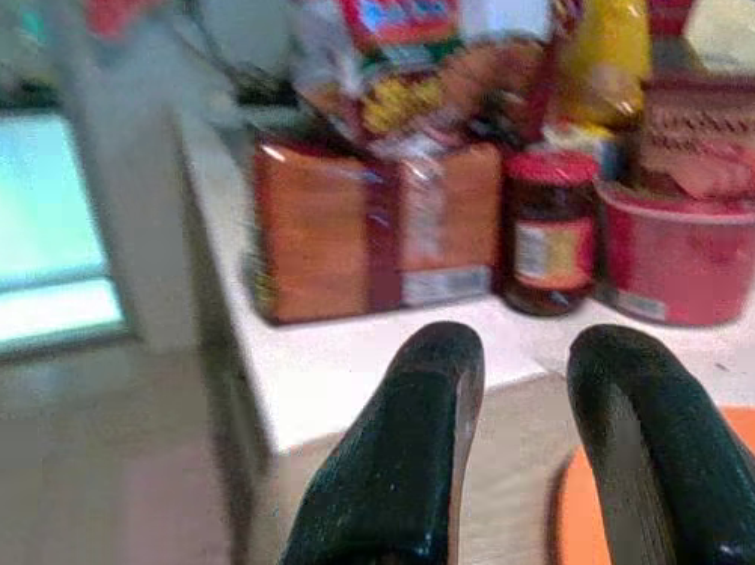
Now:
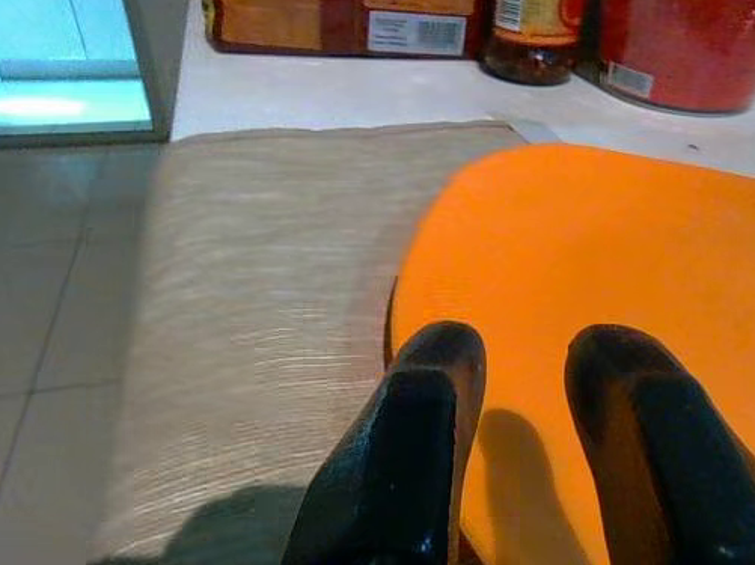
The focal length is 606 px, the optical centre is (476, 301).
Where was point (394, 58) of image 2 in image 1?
[427, 305]
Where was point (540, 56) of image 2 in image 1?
[562, 297]
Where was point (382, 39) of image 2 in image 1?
[416, 293]
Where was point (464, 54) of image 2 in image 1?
[488, 292]
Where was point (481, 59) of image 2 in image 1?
[504, 295]
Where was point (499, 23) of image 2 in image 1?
[520, 271]
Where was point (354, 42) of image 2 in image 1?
[392, 299]
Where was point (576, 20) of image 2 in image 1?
[589, 264]
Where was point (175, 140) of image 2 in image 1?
[278, 451]
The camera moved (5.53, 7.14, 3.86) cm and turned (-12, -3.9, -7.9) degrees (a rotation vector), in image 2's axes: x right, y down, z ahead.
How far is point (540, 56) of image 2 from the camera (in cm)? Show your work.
In image 1: (562, 297)
Lens distortion: small
Without the rotation = (562, 297) rotated by (12, 3.9, 7.9) degrees = (616, 183)
Shift in y = 183 - 56 = 127 px
Pixels from centre = 183 - 301 = -118 px
Depth = (focal length * move down - pixels from centre * move ahead) / shift = (606 * 7.14 - (-118) * 3.86) / 127 = (4326.84 - (-455.48)) / 127 = 4782.32 / 127 = 37.7 cm
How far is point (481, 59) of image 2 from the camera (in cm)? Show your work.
In image 1: (504, 295)
Lens distortion: small
Without the rotation = (504, 295) rotated by (12, 3.9, 7.9) degrees = (556, 173)
Shift in y = 173 - 59 = 114 px
Pixels from centre = 173 - 301 = -128 px
Depth = (focal length * move down - pixels from centre * move ahead) / shift = (606 * 7.14 - (-128) * 3.86) / 114 = (4326.84 - (-494.08)) / 114 = 4820.92 / 114 = 42.3 cm
